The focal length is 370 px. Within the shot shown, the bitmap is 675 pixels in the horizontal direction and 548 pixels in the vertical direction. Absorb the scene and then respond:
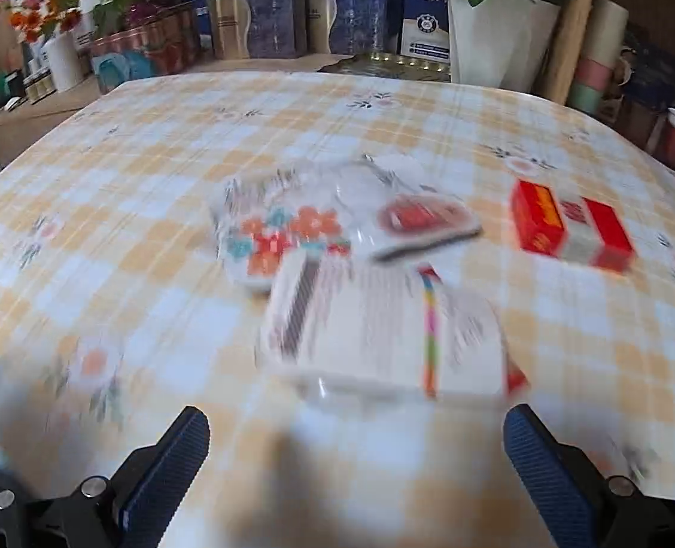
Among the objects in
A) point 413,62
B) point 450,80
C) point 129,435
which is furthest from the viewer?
point 413,62

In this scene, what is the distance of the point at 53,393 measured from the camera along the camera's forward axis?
154 mm

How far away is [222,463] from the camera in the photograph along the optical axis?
0.14 meters

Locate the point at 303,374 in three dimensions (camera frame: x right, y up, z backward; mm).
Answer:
(-14, -40, -145)

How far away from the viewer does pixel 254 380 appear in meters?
0.17

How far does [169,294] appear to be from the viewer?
0.661ft

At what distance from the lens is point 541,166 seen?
0.31 m

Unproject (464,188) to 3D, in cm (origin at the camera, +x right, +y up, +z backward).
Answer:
(9.9, 6.9, -27.4)

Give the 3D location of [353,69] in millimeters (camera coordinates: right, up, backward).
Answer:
(23, 364, -583)

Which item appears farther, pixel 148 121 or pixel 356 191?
pixel 148 121

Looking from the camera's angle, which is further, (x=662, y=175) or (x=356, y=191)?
(x=662, y=175)

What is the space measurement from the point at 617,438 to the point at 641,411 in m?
0.03

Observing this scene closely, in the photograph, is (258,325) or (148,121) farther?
(148,121)

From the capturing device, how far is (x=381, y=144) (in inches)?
12.57

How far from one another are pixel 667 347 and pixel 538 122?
1.110 feet

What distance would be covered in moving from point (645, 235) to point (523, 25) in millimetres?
329

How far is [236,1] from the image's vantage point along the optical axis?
60.1cm

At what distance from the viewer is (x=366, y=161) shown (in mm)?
283

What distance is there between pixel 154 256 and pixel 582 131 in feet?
1.68

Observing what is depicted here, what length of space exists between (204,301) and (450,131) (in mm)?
292

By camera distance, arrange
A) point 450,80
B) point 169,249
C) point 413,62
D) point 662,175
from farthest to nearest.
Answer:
point 413,62
point 450,80
point 662,175
point 169,249

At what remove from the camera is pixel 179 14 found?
0.61 meters

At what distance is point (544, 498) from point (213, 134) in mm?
386
